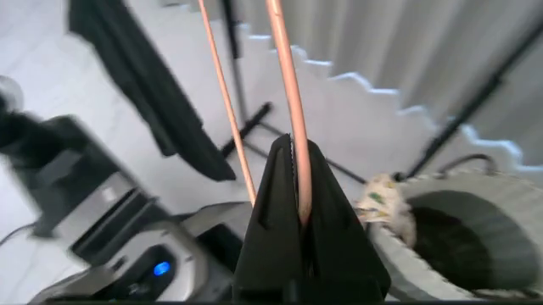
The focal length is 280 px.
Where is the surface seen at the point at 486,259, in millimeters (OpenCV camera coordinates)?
(734, 363, 910)

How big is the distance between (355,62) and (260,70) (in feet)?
1.76

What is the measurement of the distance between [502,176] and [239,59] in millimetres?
1396

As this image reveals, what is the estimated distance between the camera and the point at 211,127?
4.629 ft

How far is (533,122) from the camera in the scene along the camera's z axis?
1.14 meters

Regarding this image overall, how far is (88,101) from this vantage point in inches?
59.93

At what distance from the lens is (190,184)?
124.5 cm

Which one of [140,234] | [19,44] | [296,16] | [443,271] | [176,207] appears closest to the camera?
[140,234]

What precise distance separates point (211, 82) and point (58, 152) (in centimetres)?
114.3

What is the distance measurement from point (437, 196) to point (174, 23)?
1857mm

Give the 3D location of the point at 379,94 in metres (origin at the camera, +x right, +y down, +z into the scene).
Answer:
(0.603, -0.318, 1.488)

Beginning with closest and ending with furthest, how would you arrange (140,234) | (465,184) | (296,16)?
(140,234)
(465,184)
(296,16)

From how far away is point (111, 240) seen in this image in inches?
18.03

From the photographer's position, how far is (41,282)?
1008 millimetres

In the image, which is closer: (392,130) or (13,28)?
(392,130)

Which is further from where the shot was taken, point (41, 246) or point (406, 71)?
point (406, 71)

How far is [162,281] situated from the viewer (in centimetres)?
42.8

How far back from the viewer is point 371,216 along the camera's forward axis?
67.8cm

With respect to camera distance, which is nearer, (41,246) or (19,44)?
(41,246)

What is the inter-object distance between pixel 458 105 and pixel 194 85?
1.34 meters

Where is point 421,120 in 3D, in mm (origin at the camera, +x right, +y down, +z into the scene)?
(780, -163, 1394)

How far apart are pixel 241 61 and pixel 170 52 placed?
0.46m

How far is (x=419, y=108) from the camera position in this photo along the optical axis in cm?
141.2
